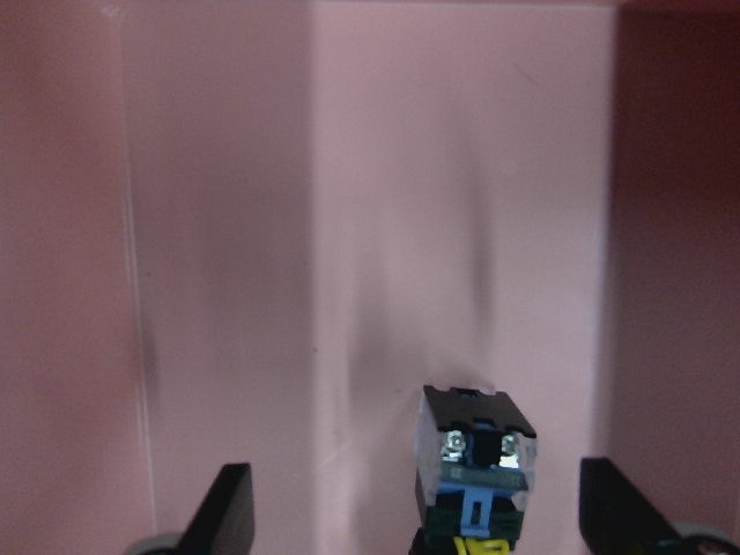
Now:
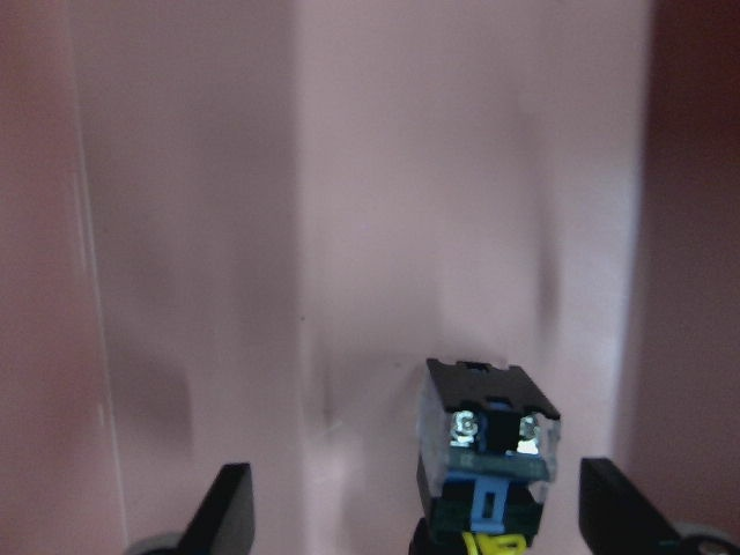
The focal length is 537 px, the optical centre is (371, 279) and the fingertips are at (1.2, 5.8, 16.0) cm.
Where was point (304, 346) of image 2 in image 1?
[317, 373]
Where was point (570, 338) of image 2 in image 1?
[549, 366]
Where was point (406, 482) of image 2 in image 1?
[406, 492]
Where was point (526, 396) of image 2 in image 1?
[508, 417]
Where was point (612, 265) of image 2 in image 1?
[584, 303]
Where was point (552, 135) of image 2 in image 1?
[528, 193]
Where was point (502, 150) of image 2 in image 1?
[485, 207]
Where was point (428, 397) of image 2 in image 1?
[424, 418]
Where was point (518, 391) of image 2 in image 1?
[501, 413]
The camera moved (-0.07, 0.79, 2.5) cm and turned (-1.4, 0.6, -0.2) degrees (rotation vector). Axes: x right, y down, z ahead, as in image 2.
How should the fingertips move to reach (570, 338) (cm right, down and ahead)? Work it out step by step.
In image 1: (549, 366)
Lens distortion: small
Without the rotation = (549, 366) rotated by (1.4, -0.6, 0.2) degrees = (542, 353)
Parallax in x = 542 - 570 = -28 px
Pixels from centre = 542 - 371 = 171 px
Depth = (focal length * move right - pixels from centre * move ahead) / parallax = (537 * (-0.07) - 171 * 2.5) / (-28) = (-37.59 - 427.5) / (-28) = -465.09 / (-28) = 16.6 cm
Right of the camera = (x - centre x) * depth / focal length = (570 - 371) * 16.6 / 537 = 6.2 cm
Down from the camera = (y - centre y) * depth / focal length = (338 - 279) * 16.6 / 537 = 1.8 cm
From the fingertips = (right, down, depth) - fingertips = (6.2, 1.8, 16.6) - (1.2, 5.8, 16.0) = (5.0, -4.0, 0.6) cm
Would closing now pinch that exact spot? no
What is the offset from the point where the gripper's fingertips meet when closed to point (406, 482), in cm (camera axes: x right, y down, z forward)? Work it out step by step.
In image 1: (406, 492)
Lens distortion: small
Without the rotation = (406, 492) rotated by (1.4, -0.6, 0.2) degrees = (399, 477)
Parallax in x = 399 - 406 = -7 px, too small to triangulate
Depth: about 17.2 cm
Right of the camera = (x - centre x) * depth / focal length = (406 - 371) * 17.2 / 537 = 1.1 cm
Down from the camera = (y - centre y) * depth / focal length = (482 - 279) * 17.2 / 537 = 6.5 cm
From the fingertips = (right, down, depth) - fingertips = (1.1, 6.5, 17.2) - (1.2, 5.8, 16.0) = (-0.1, 0.7, 1.2) cm
Would closing now pinch that exact spot? maybe
